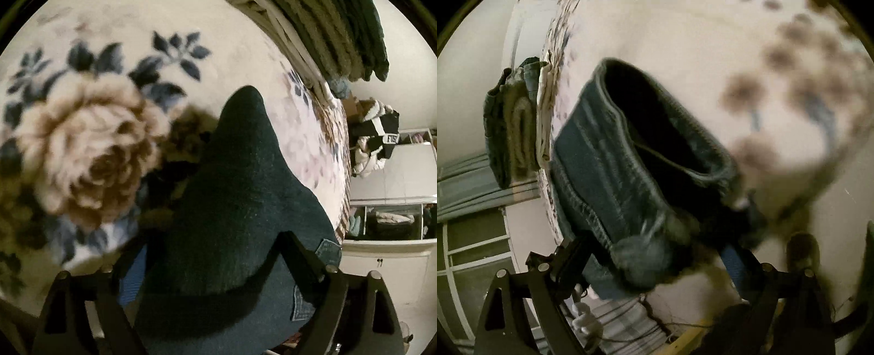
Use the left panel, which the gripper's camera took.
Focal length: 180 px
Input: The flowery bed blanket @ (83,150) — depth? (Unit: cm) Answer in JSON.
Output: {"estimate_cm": 7.9}
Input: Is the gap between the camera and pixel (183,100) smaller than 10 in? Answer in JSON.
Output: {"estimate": true}
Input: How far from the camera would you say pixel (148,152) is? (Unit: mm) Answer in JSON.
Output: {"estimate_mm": 105}
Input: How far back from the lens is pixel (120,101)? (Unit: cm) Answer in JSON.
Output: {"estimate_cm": 9.0}
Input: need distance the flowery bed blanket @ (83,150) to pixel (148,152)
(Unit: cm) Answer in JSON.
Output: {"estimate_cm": 4.3}
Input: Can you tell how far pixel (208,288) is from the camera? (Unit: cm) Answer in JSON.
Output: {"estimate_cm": 8.1}
